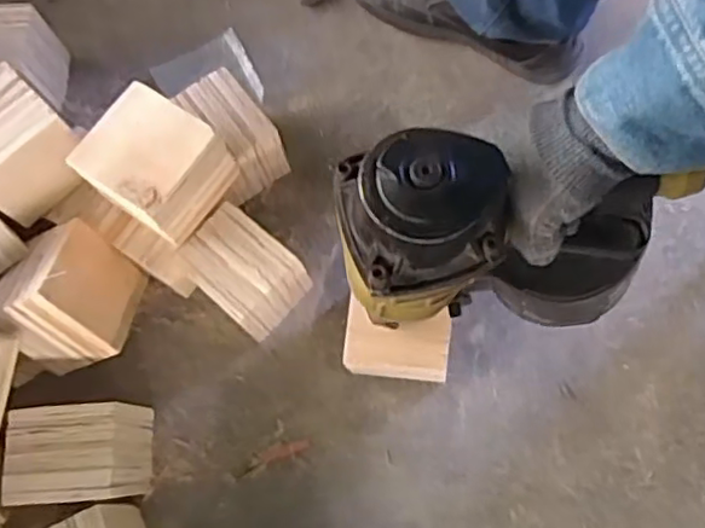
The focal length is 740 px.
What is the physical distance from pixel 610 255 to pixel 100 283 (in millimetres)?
447

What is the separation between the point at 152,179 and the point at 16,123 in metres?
0.121

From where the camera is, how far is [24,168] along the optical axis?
2.116 ft

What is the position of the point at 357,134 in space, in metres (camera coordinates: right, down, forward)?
(0.006, -0.140, 0.803)

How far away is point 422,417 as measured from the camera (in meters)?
0.722

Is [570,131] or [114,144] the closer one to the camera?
[570,131]

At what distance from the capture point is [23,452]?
2.166 ft

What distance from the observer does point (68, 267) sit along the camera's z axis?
0.671m

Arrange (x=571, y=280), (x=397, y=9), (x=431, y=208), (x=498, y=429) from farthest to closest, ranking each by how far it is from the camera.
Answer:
(x=397, y=9)
(x=498, y=429)
(x=571, y=280)
(x=431, y=208)

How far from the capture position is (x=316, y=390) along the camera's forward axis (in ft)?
2.428

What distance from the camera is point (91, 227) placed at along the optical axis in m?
0.699

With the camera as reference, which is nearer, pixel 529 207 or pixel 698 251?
pixel 529 207

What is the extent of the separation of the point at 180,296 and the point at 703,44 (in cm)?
56.4

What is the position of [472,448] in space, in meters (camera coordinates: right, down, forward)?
(0.116, 0.179, 0.708)

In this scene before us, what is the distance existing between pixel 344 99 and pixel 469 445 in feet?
1.296

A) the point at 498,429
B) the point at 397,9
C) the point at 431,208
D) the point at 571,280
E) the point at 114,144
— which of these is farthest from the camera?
the point at 397,9

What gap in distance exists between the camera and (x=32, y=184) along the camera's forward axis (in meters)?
0.666

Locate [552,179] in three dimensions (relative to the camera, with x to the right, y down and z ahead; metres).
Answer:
(0.119, -0.050, 0.432)

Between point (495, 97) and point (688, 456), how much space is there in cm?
41.3

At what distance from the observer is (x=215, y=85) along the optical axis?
741mm

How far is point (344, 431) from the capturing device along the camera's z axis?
2.392 feet

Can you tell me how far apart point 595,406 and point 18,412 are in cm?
52.6

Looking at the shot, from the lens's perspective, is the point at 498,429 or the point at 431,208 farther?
the point at 498,429
